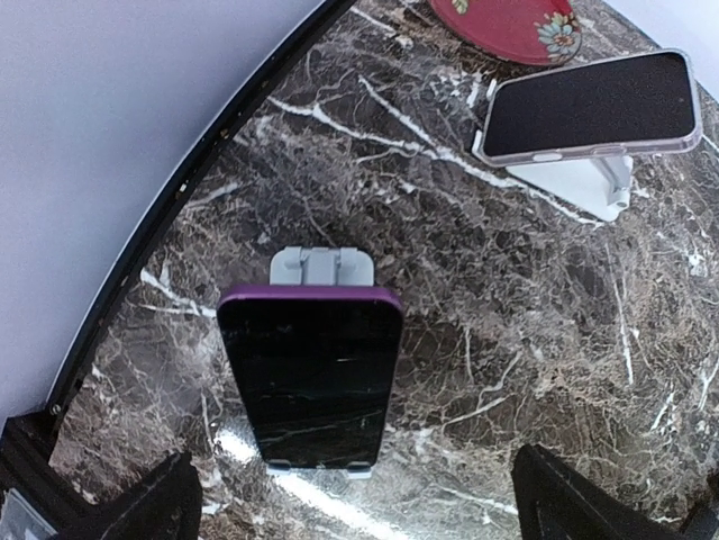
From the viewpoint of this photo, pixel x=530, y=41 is 279 mm away.
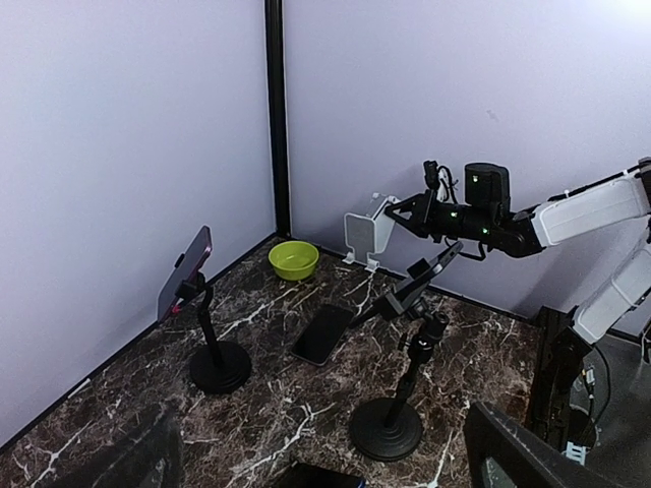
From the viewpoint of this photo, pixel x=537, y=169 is 573 mm away.
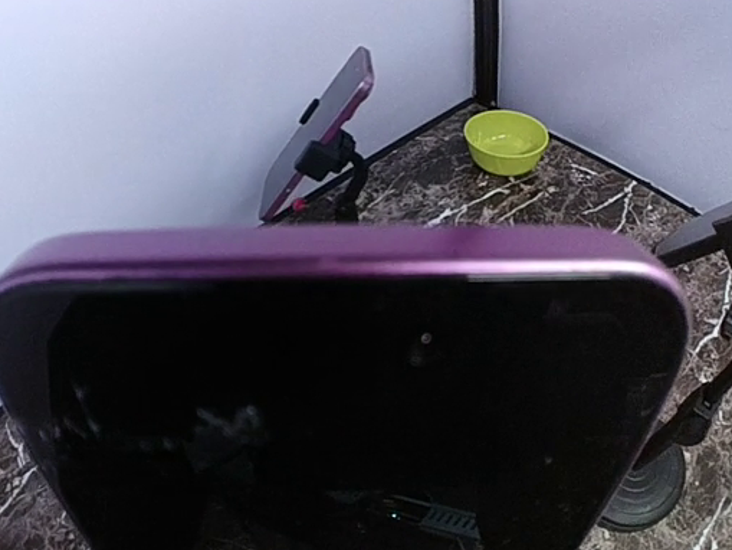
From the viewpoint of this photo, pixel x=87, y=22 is 367 mm away.
